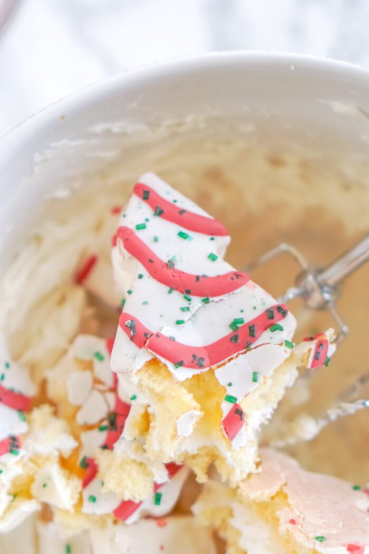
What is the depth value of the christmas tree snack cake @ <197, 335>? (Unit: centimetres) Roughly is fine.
Maybe 18 cm.
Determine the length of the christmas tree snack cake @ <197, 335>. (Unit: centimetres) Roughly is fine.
That's around 7 cm.
